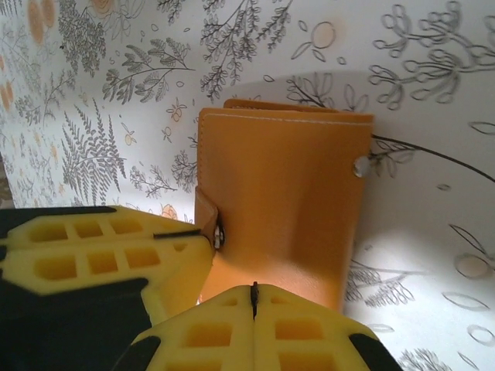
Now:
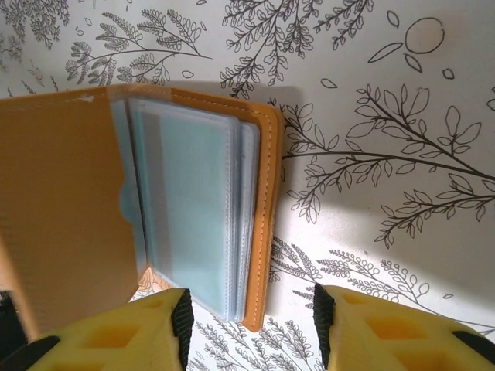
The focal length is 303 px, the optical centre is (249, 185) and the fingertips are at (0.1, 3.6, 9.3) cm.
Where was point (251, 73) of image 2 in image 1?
[220, 78]
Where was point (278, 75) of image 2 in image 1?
[237, 76]
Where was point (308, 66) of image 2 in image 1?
[254, 67]
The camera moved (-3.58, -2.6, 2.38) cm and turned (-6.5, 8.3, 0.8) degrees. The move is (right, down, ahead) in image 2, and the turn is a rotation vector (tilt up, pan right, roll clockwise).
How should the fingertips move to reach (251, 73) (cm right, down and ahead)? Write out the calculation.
Same point in image 1: (220, 78)
Lens distortion: small
Corrected for the turn = (220, 78) rotated by (6.5, -8.3, -0.8) degrees = (170, 35)
Parallax in x = 170 - 251 = -81 px
Pixels from centre = 170 - 249 = -79 px
Depth = (focal length * move right - pixels from centre * move ahead) / parallax = (303 * (-3.58) - (-79) * 2.38) / (-81) = (-1084.74 - (-188.02)) / (-81) = -896.72 / (-81) = 11.1 cm
Right of the camera = (x - centre x) * depth / focal length = (251 - 249) * 11.1 / 303 = 0.1 cm
Down from the camera = (y - centre y) * depth / focal length = (73 - 185) * 11.1 / 303 = -4.1 cm
Offset = (right, down, depth) - fingertips = (0.1, -4.1, 11.1) - (0.1, 3.6, 9.3) = (0.0, -7.7, 1.8) cm
Would the fingertips close on that exact spot? no
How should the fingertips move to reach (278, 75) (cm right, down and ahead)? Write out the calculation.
Same point in image 1: (237, 76)
Lens distortion: small
Corrected for the turn = (237, 76) rotated by (6.5, -8.3, -0.8) degrees = (189, 33)
Parallax in x = 189 - 278 = -89 px
Pixels from centre = 189 - 249 = -60 px
Depth = (focal length * move right - pixels from centre * move ahead) / parallax = (303 * (-3.58) - (-60) * 2.38) / (-89) = (-1084.74 - (-142.8)) / (-89) = -941.94 / (-89) = 10.6 cm
Right of the camera = (x - centre x) * depth / focal length = (278 - 249) * 10.6 / 303 = 1.0 cm
Down from the camera = (y - centre y) * depth / focal length = (75 - 185) * 10.6 / 303 = -3.8 cm
Offset = (right, down, depth) - fingertips = (1.0, -3.8, 10.6) - (0.1, 3.6, 9.3) = (0.9, -7.4, 1.3) cm
Would the fingertips close on that exact spot? no
